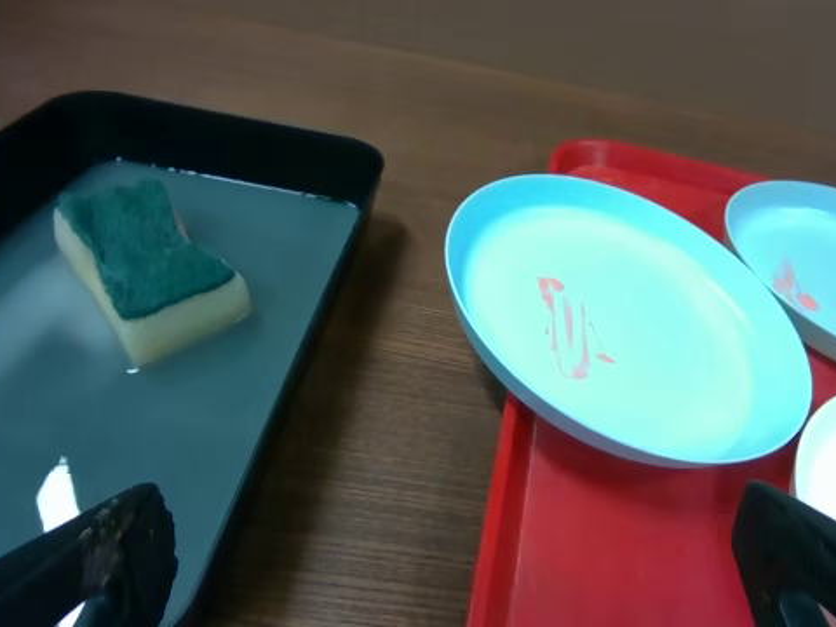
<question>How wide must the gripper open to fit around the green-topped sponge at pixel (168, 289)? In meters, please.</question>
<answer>That'd be about 0.044 meters.</answer>
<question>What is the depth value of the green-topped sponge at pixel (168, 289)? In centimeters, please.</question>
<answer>About 23.2 centimeters from the camera.</answer>
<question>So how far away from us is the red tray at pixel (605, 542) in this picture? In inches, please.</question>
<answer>8.3 inches or so.</answer>
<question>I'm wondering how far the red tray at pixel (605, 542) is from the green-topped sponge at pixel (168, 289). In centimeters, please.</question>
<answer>approx 20.0 centimeters</answer>
